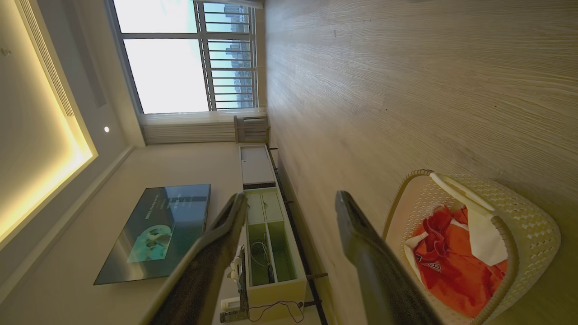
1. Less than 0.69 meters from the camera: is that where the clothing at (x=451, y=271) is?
yes
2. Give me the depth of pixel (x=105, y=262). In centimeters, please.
Its depth is about 186.1 centimeters.
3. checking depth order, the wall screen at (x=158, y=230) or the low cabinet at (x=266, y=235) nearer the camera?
The low cabinet is nearer the lens.
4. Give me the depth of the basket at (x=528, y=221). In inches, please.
Around 11.7 inches.
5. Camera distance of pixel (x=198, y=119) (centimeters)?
Looks like 393.0 centimeters.
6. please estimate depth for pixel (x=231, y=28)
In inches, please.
About 139.7 inches from the camera.
